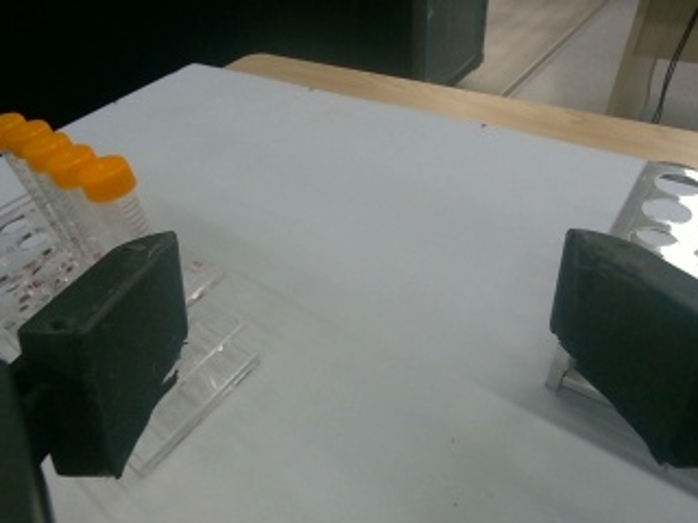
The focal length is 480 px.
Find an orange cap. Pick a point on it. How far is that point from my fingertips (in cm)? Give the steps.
Where the fingertips would meet: at (373, 289), depth ≈ 11.2 cm
Orange cap: at (105, 177), depth ≈ 19.0 cm
Forward = object depth − fingertip depth = 19.0 − 11.2 = 7.8 cm
Right of the fingertips ≈ -10.1 cm
Down from the fingertips ≈ -4.0 cm
Total distance = √(forward² + right² + down²) = √(7.8² + (-10.1)² + (-4.0)²) = 13.4 cm
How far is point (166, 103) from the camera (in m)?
0.534
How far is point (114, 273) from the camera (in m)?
0.079
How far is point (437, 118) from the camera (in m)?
0.442
